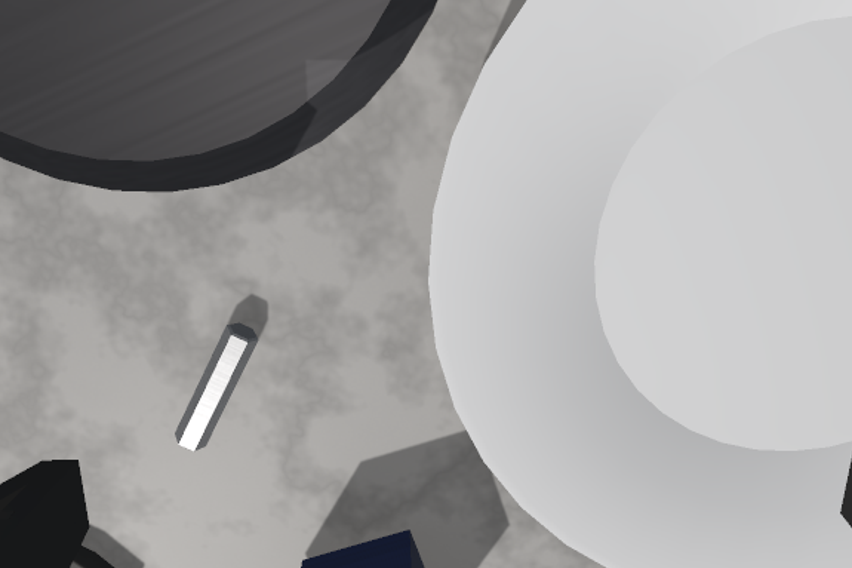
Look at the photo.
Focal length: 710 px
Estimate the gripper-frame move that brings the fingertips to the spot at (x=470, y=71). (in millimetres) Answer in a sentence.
In the tool frame, the spot at (x=470, y=71) is offset from the fingertips by 12 mm to the right, 47 mm up and 111 mm forward.

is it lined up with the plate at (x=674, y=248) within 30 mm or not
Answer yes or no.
no

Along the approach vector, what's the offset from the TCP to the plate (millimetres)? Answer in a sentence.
Along where the gripper points, the separation between its tips and the plate is 106 mm.

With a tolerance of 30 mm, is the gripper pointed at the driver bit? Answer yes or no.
no

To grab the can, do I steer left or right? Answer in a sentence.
Horizontally, the can is offset from the gripper to the left.

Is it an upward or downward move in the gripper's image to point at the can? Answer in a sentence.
To point straight at the can, the robot's hand shifts in its camera picture up.

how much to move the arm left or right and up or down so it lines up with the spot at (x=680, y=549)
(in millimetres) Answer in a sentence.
To point right at the spot at (x=680, y=549), I need to shift 77 mm to the right and 91 mm down.

